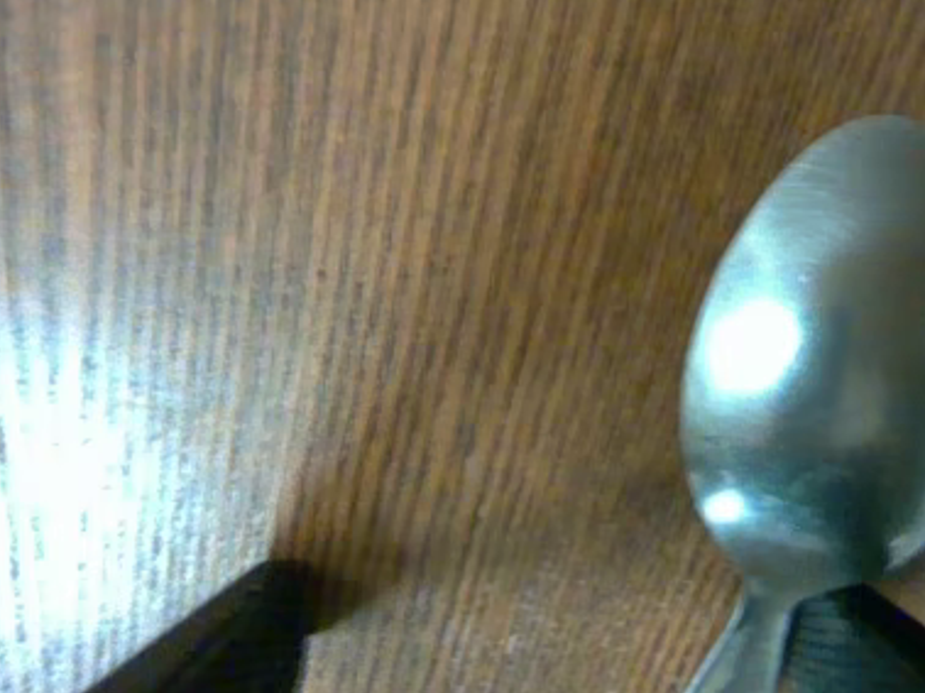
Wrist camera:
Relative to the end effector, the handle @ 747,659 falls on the right.
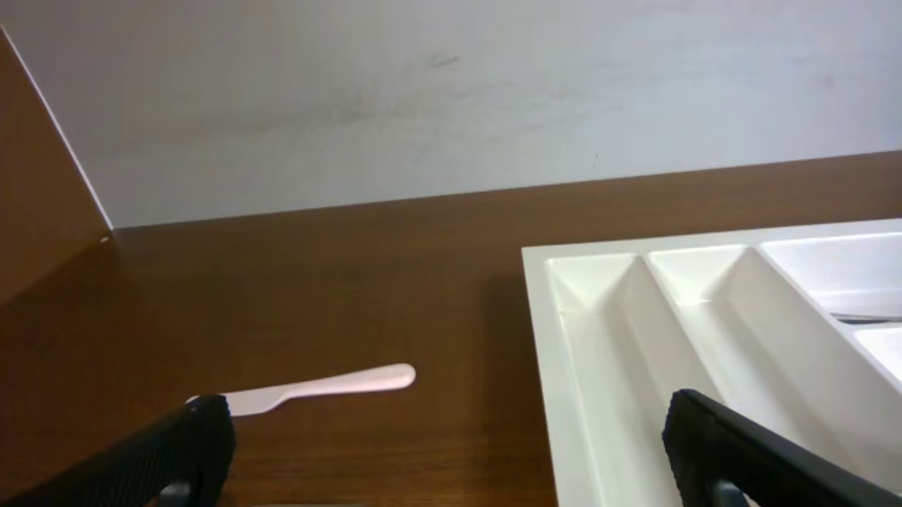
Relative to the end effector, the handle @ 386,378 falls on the left.
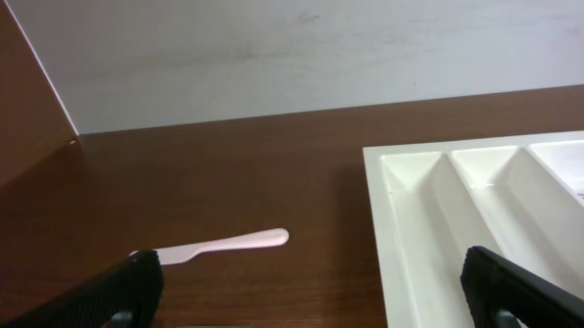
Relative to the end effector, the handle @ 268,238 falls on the left.
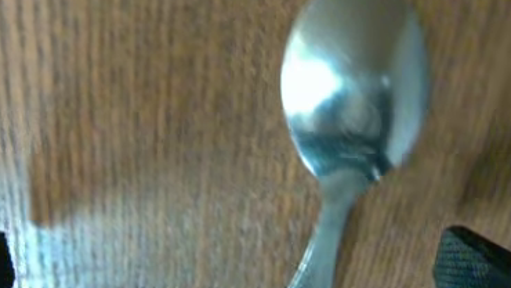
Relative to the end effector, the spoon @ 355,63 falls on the right.
